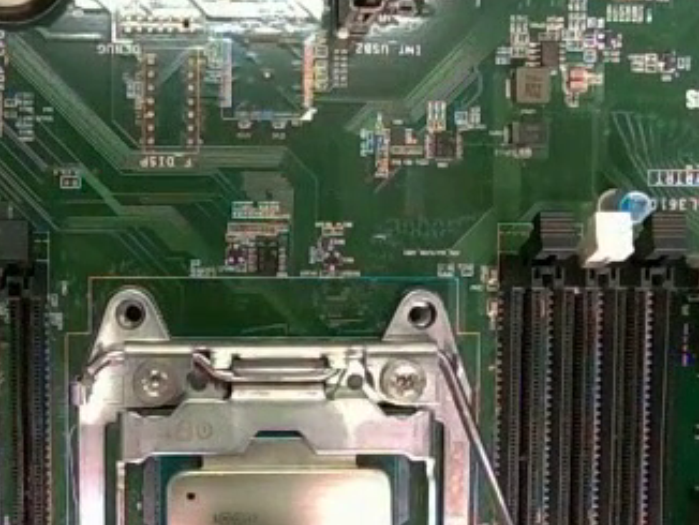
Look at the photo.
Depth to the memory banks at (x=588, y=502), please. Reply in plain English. The estimated depth of the memory banks at (x=588, y=502) from the camera is 170 mm.
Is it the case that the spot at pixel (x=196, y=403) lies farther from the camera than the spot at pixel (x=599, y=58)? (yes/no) no
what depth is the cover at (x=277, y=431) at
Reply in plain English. The estimated depth of the cover at (x=277, y=431) from the camera is 156 mm.
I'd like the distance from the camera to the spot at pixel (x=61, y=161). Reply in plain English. The camera's distance to the spot at pixel (x=61, y=161) comes out to 156 mm.
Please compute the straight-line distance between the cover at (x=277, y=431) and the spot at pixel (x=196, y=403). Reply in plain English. Measured point to point, the cover at (x=277, y=431) and the spot at pixel (x=196, y=403) are 16 mm apart.
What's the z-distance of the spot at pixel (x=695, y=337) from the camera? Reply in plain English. The distance between the lens and the spot at pixel (x=695, y=337) is 166 mm.
